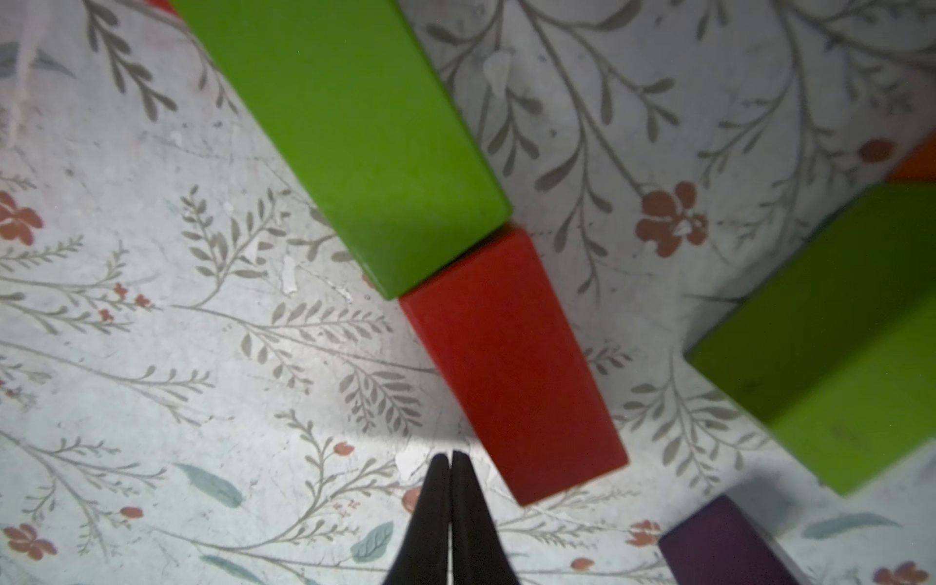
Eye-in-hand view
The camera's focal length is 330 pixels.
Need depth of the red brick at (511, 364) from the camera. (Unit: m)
0.069 meters or so.
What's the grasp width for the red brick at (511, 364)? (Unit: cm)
Looks like 2.8 centimeters.
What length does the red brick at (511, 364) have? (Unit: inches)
Around 2.3 inches, longest side.
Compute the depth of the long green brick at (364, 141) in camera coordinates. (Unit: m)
Approximately 0.055 meters.
